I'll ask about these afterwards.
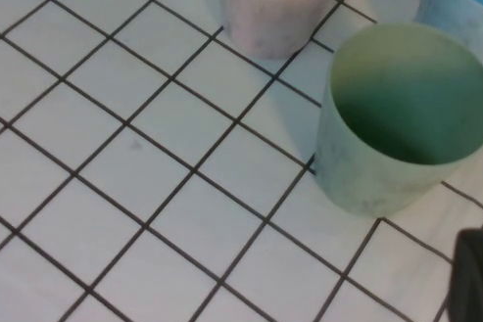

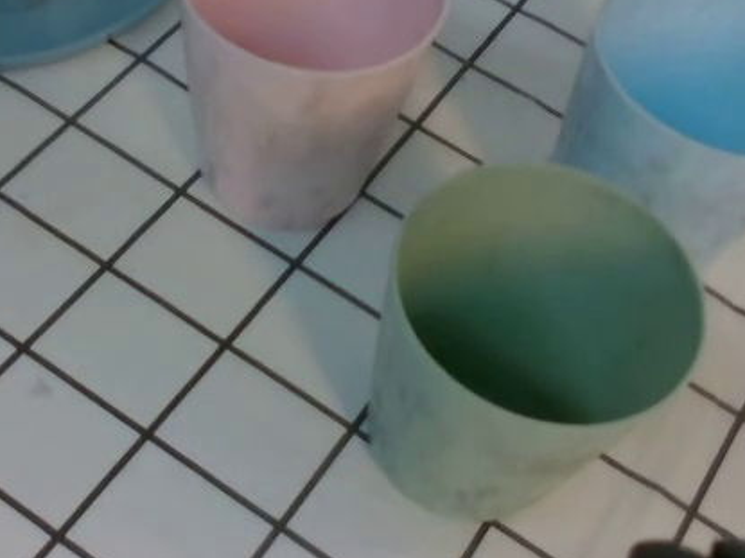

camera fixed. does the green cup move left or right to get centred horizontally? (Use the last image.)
left
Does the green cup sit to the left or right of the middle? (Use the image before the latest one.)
right
